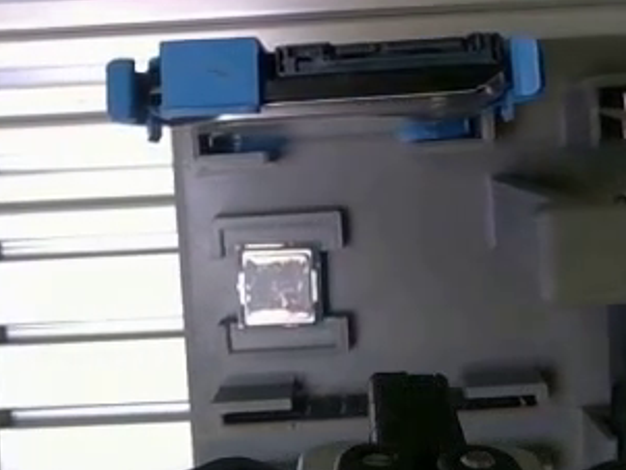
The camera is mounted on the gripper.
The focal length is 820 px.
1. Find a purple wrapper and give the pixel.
I can't tell, because I don't see any purple wrapper.
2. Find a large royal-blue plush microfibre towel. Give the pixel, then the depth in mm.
This image doesn't seem to have a large royal-blue plush microfibre towel in it.
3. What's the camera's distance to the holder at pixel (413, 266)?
372 mm
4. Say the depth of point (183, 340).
387 mm
